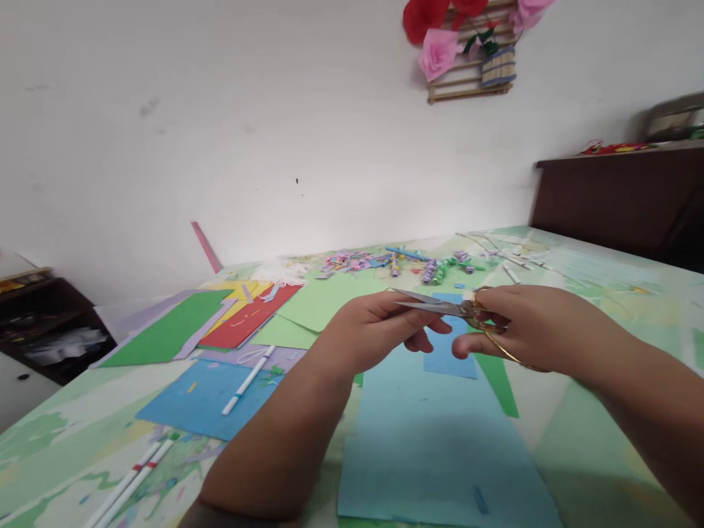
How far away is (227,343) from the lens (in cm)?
46.4

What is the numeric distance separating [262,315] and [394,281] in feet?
1.121

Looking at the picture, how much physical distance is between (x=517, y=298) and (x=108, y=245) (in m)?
1.412

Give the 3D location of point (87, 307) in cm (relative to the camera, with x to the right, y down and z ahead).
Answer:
(-141.3, 30.8, 122.2)

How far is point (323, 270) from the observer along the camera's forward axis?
73.4cm

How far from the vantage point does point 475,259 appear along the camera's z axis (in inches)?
25.28

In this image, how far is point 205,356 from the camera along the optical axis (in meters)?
0.440

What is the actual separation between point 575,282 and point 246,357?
68.9 cm

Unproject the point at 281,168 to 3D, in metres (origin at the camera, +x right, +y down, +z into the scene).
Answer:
(-0.234, -0.424, 0.771)

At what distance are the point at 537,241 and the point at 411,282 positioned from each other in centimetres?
46.1

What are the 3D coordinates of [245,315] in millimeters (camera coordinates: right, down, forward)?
(-257, 164, 552)

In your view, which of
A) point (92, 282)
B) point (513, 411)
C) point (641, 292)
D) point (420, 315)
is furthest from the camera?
point (92, 282)

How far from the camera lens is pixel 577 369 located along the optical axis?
0.481 ft

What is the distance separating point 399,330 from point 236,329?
1.514ft

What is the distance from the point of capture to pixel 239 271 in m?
0.881

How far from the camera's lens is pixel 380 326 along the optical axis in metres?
0.160

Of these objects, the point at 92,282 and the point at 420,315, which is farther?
the point at 92,282

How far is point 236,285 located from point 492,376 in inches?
28.63

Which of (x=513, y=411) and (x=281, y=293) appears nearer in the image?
(x=513, y=411)

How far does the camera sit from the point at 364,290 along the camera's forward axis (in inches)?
23.11

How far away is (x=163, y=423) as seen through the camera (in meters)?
0.321

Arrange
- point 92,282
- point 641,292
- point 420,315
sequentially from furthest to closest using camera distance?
point 92,282
point 641,292
point 420,315

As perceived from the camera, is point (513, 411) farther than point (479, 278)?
No
